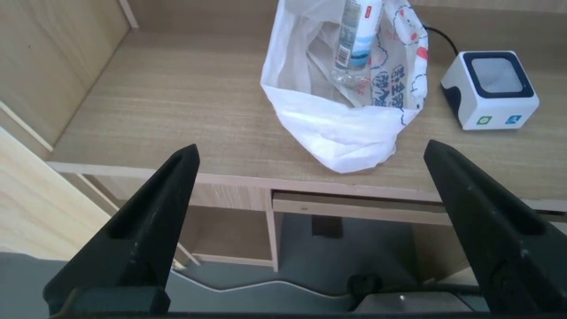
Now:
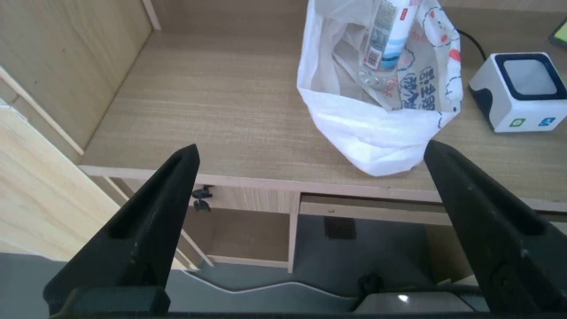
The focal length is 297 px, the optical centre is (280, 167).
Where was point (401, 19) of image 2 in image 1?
[366, 16]
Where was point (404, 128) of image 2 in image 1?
[366, 124]
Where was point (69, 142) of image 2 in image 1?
[37, 138]
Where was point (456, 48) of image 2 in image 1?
[424, 46]
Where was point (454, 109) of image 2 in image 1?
[418, 106]
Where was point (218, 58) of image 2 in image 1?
[193, 57]
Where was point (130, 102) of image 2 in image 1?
[103, 99]
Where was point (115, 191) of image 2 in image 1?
[89, 188]
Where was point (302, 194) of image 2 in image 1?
[273, 191]
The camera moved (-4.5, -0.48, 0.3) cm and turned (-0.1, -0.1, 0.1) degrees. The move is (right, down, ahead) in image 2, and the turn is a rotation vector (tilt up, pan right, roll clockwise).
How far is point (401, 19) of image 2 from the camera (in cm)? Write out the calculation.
In image 1: (366, 16)
Lens distortion: small
With the camera's turn undone = (366, 16) rotated by (0.1, 0.1, -0.1) degrees = (366, 15)
Disparity in x = 366 - 401 = -35 px
Pixels from centre = 366 - 280 = 86 px
Depth = (focal length * move right - pixels from centre * move ahead) / disparity = (297 * (-4.5) - 86 * 0.3) / (-35) = (-1336.5 - 25.8) / (-35) = -1362.3 / (-35) = 38.9 cm
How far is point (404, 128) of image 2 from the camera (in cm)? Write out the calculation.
In image 1: (366, 124)
Lens distortion: small
With the camera's turn undone = (366, 124) rotated by (0.1, 0.1, -0.1) degrees = (367, 123)
Disparity in x = 367 - 404 = -37 px
Pixels from centre = 367 - 280 = 87 px
Depth = (focal length * move right - pixels from centre * move ahead) / disparity = (297 * (-4.5) - 87 * 0.3) / (-37) = (-1336.5 - 26.1) / (-37) = -1362.6 / (-37) = 36.8 cm
